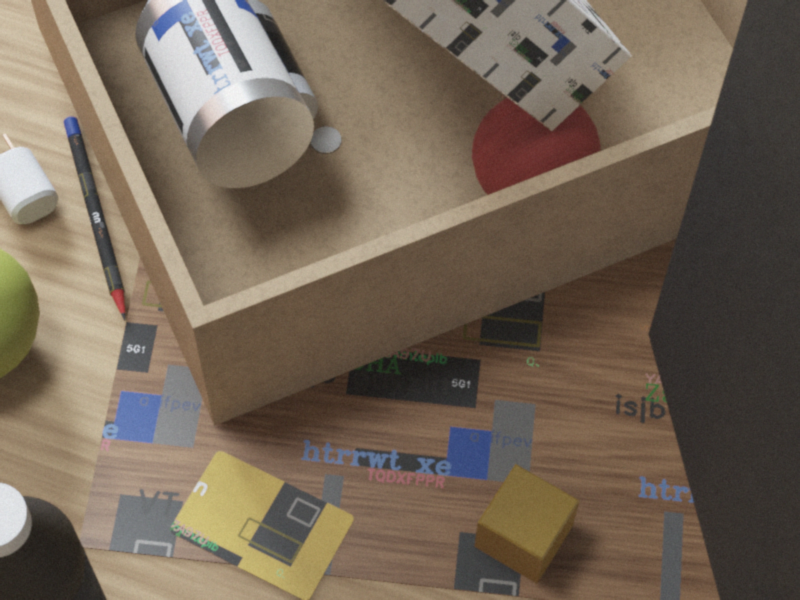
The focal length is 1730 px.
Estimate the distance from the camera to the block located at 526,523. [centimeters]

around 89.6 cm

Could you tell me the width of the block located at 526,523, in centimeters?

around 4.3 cm

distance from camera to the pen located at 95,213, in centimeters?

around 101.7 cm

